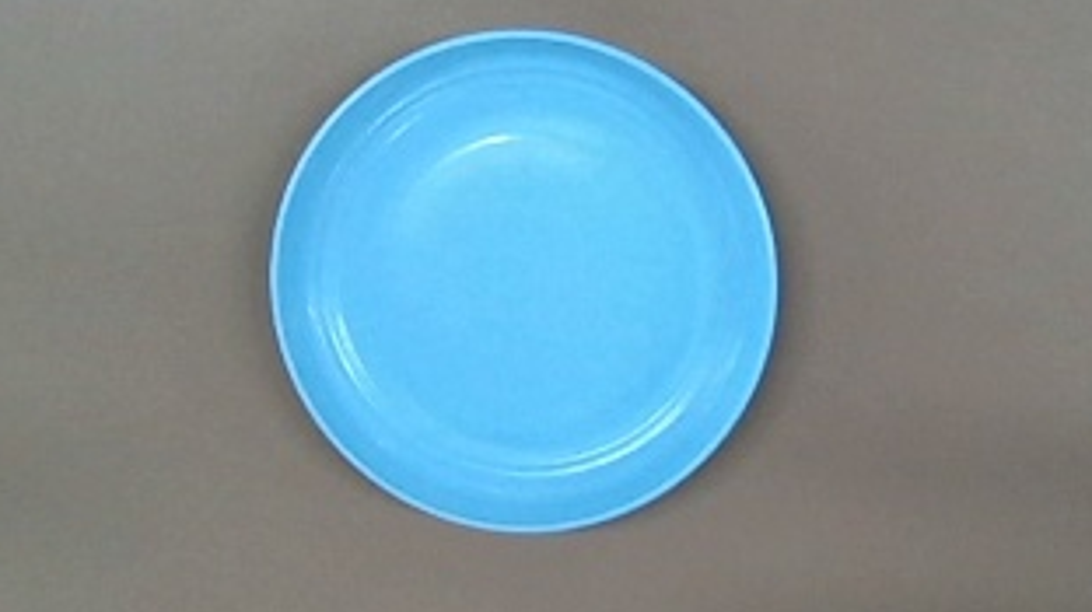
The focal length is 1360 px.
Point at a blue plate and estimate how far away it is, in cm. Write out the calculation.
Location: (523, 257)
Edges: (271, 281), (775, 281)
Size in the image = 775 - 271 = 504 px
True size ~ 19.9 cm
Depth = focal length * true size / size in the image = 1360 * 19.9 / 504 = 53.7 cm
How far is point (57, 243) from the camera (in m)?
0.556
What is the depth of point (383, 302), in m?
0.550
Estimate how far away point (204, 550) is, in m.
0.581
